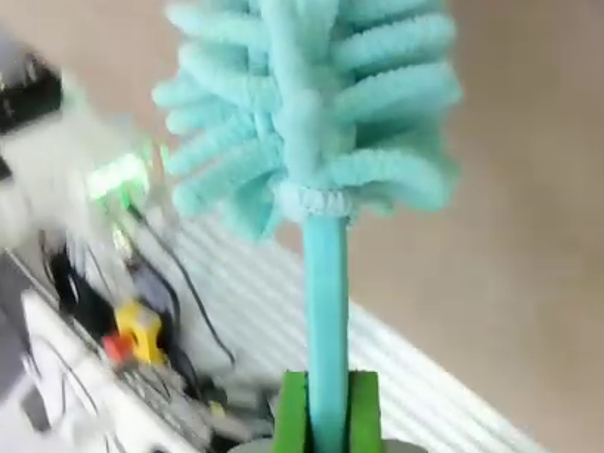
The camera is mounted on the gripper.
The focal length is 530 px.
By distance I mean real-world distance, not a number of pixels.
* **straight-line distance pixel [302, 341] to pixel [575, 233]:** 43 centimeters
* **closest to lens, pixel [74, 55] or pixel [362, 93]:** Pixel [362, 93]
* **pixel [302, 341] depth (from camera):** 64 centimeters
